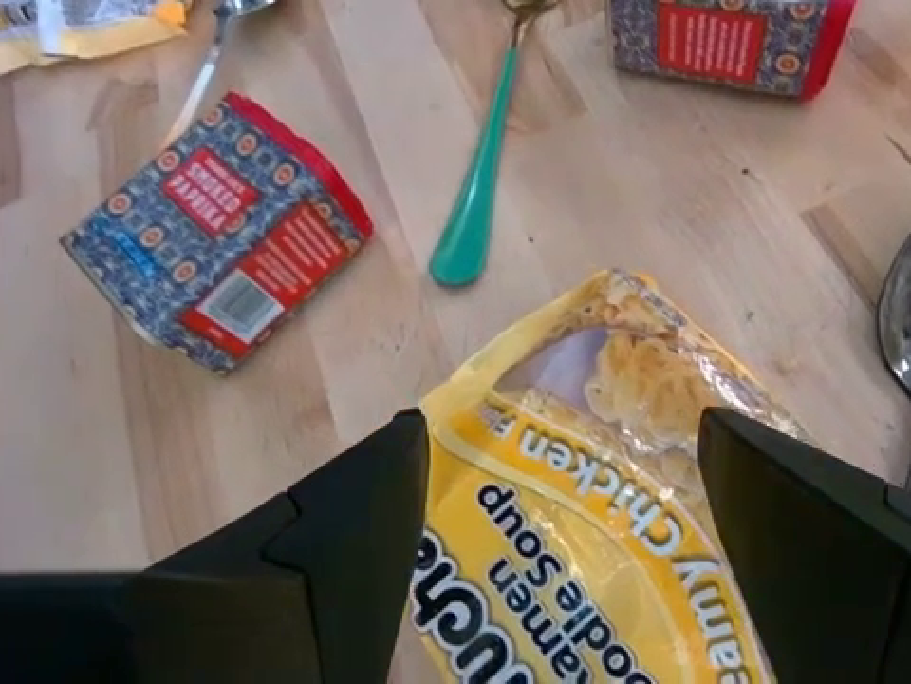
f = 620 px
narrower than 5.1 inches, the packet @ column 213, row 244?
A) No B) Yes
B
what is distance of the packet @ column 213, row 244 to the camera
A) 7.8 inches B) 13.2 inches
A
